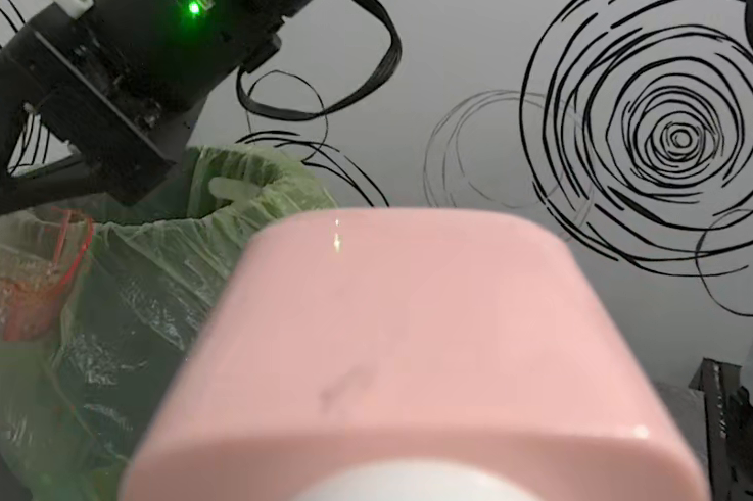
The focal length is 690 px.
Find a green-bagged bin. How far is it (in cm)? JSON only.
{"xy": [74, 388], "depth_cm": 38.7}
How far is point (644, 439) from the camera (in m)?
0.065
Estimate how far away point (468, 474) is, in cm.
6.4
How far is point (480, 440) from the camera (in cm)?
6.4
